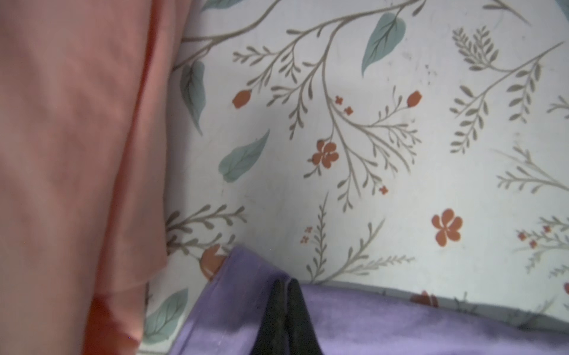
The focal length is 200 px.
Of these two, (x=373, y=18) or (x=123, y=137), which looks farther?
(x=373, y=18)

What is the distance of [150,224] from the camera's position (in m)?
0.081

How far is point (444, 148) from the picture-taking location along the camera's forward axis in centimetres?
10.1

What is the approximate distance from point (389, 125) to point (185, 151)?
10.3 centimetres

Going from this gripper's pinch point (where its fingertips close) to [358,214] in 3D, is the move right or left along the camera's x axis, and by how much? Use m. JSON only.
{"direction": "right", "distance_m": 0.038}

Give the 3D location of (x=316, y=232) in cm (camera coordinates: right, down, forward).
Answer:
(1.6, 2.5, 9.9)

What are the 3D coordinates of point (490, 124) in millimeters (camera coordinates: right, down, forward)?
(105, -26, 102)

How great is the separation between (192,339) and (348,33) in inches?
6.38

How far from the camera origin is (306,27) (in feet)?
0.332

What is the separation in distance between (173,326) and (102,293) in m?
0.043

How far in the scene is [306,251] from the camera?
99 mm

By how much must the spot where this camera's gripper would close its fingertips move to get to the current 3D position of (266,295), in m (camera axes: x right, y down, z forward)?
(-0.008, 0.003, 0.004)

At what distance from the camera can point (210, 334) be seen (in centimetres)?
9.7

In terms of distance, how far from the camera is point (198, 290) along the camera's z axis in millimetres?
98

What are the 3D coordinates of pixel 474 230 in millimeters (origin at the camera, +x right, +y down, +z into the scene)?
(96, 25, 101)

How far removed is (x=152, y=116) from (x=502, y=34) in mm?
171

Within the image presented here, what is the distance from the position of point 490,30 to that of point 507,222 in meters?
0.093

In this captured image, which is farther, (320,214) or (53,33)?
(320,214)

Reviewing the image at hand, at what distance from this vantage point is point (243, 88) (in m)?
0.100

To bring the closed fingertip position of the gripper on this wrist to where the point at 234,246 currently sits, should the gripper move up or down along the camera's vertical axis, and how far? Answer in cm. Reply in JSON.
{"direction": "up", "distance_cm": 1.9}

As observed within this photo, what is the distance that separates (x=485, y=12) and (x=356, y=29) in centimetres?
6.8

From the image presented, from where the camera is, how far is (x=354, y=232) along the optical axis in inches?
3.93

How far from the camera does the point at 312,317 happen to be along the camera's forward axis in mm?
98

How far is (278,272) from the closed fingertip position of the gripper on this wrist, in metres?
0.009
